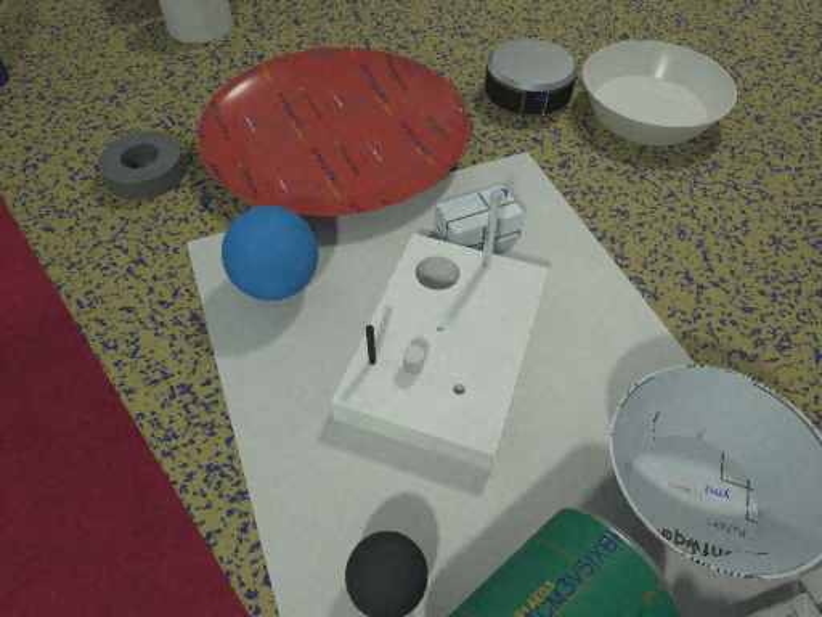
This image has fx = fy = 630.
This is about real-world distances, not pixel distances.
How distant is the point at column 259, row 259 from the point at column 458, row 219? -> approx. 15 centimetres
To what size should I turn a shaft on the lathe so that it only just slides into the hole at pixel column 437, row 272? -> approx. 3 centimetres
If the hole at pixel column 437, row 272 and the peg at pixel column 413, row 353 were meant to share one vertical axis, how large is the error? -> approx. 8 centimetres
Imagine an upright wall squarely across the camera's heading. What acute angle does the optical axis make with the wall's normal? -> approx. 53 deg
